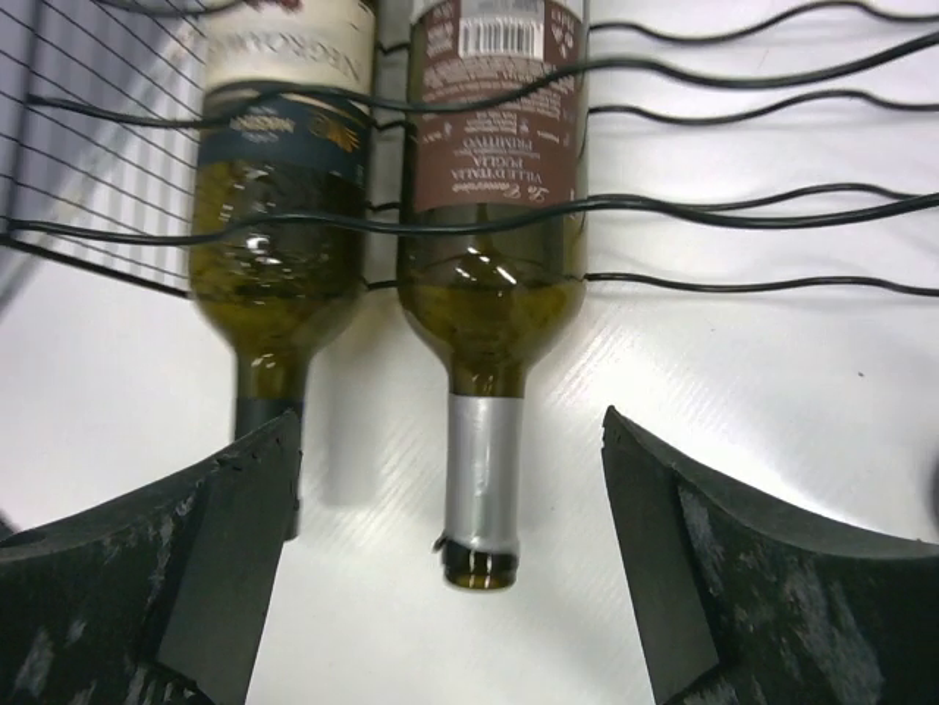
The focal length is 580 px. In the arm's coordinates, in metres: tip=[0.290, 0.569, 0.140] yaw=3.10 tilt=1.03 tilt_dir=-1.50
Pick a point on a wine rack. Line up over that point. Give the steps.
Wine rack: pixel (82, 175)
Going straight down, the gripper lands at: (488, 435)
Offset right in the image: about -0.260 m
Offset up in the image: about 0.160 m
Image right, in the arm's axes = (cos(yaw), sin(yaw)) = (cos(3.10), sin(3.10)) = (-0.999, 0.042)
Image up, in the arm's axes = (-sin(yaw), cos(yaw)) = (-0.042, -0.999)
Move = offset right * image right + offset up * image up = -0.260 * (-0.999, 0.042) + 0.160 * (-0.042, -0.999) = (0.253, -0.171) m
Goal = tip + move = (0.290, 0.569) + (0.253, -0.171) = (0.543, 0.398) m
Distance to move = sqrt(0.253^2 + (-0.171)^2) = 0.305 m
Already lined up (within 0.02 m)? 0.305 >= 0.02, so no
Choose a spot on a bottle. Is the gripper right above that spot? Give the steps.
Bottle: pixel (490, 300)
Going straight down, the gripper lands at: (488, 435)
Offset right in the image: about 0.003 m
Offset up in the image: about 0.047 m
Image right, in the arm's axes = (cos(yaw), sin(yaw)) = (cos(3.10), sin(3.10)) = (-0.999, 0.042)
Image up, in the arm's axes = (-sin(yaw), cos(yaw)) = (-0.042, -0.999)
Move = offset right * image right + offset up * image up = 0.003 * (-0.999, 0.042) + 0.047 * (-0.042, -0.999) = (-0.005, -0.047) m
Goal = tip + move = (0.290, 0.569) + (-0.005, -0.047) = (0.285, 0.522) m
Distance to move = sqrt((-0.005)^2 + (-0.047)^2) = 0.047 m
Lined up (within 0.02 m)? 0.047 >= 0.02, so no
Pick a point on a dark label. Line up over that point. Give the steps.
Dark label: pixel (301, 131)
Going straight down, the gripper lands at: (488, 435)
Offset right in the image: about -0.067 m
Offset up in the image: about 0.114 m
Image right, in the arm's axes = (cos(yaw), sin(yaw)) = (cos(3.10), sin(3.10)) = (-0.999, 0.042)
Image up, in the arm's axes = (-sin(yaw), cos(yaw)) = (-0.042, -0.999)
Move = offset right * image right + offset up * image up = -0.067 * (-0.999, 0.042) + 0.114 * (-0.042, -0.999) = (0.062, -0.117) m
Goal = tip + move = (0.290, 0.569) + (0.062, -0.117) = (0.352, 0.452) m
Distance to move = sqrt(0.062^2 + (-0.117)^2) = 0.132 m
Already lined up (within 0.02 m)? 0.132 >= 0.02, so no
